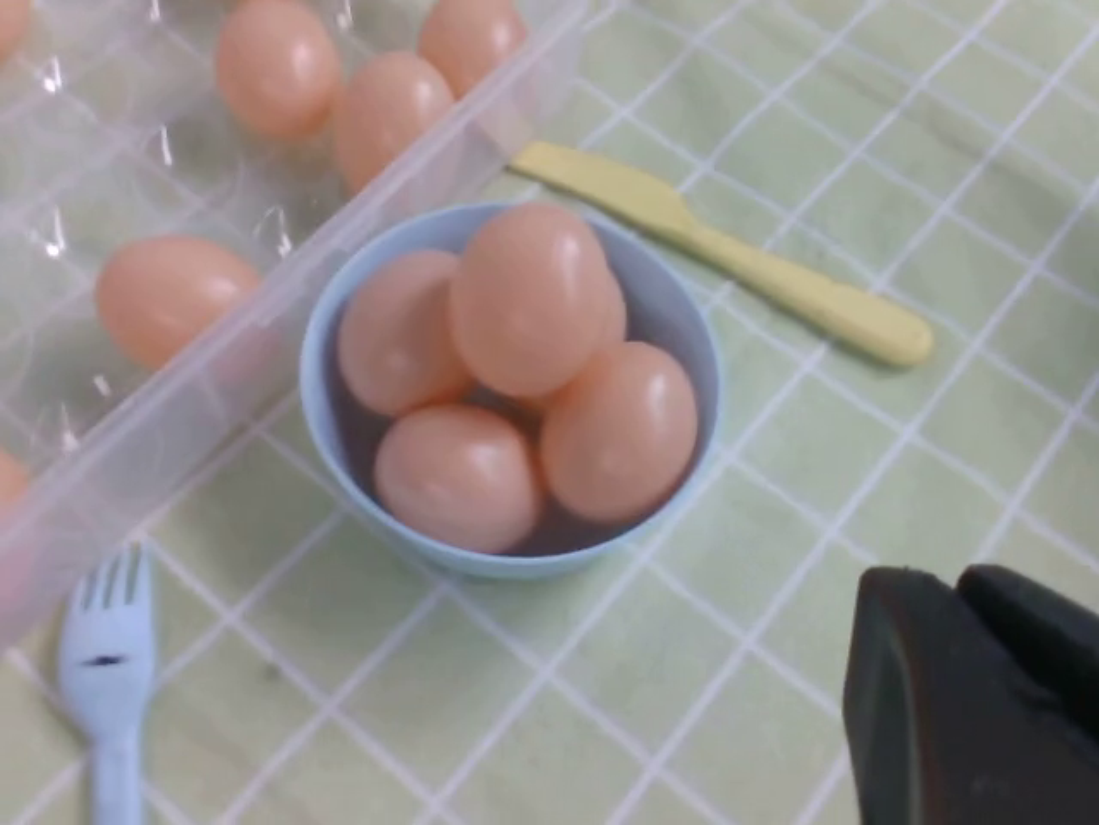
1. How far off is the egg at (620, 430) from whoever took this picture (cm)? Leave out the unit.
28.0
2. check: width of the egg at (620, 430) < 10 centimetres?
yes
3. what's the real distance the egg at (620, 430) to the blue bowl at (665, 318)
Answer in cm. Leave out the unit.
5.1
4. how far away is the blue bowl at (665, 318) from the camera in this shot
Answer in cm. Leave out the unit.
31.6
